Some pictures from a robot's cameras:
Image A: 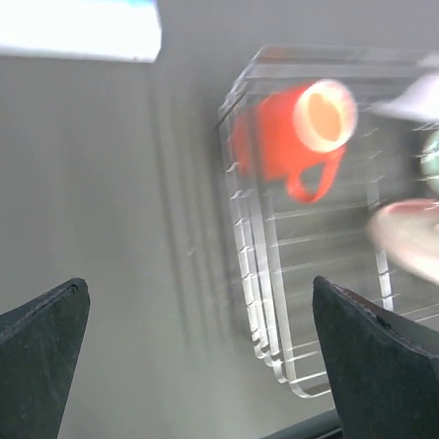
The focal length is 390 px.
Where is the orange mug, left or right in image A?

right

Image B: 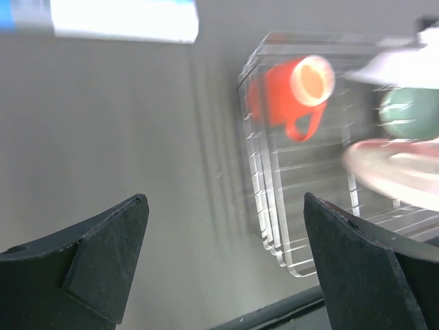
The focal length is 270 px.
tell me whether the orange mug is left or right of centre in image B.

right

